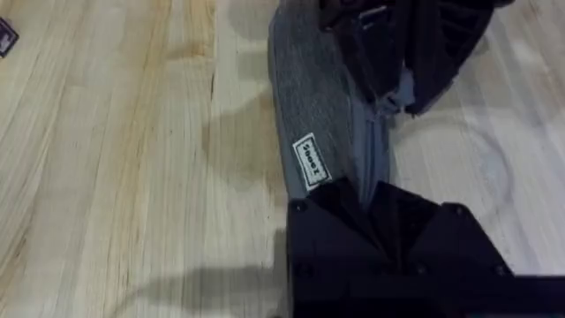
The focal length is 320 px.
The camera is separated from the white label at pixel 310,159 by 21.2 centimetres.
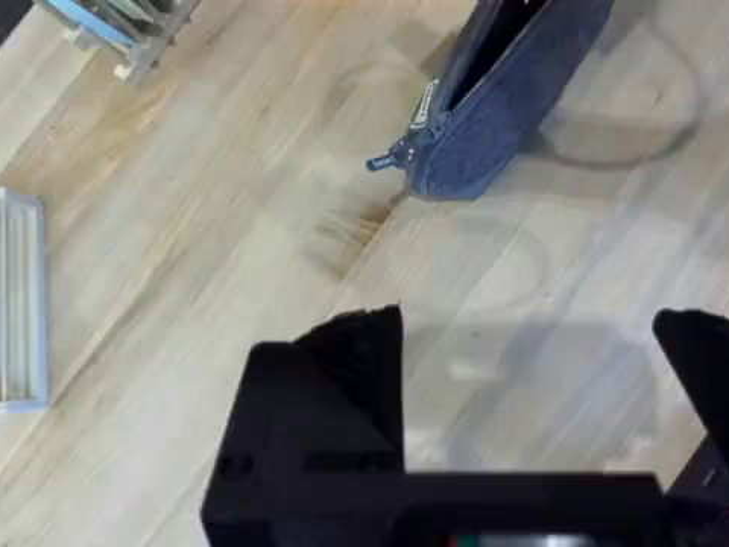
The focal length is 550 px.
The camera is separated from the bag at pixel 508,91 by 36.5 centimetres.
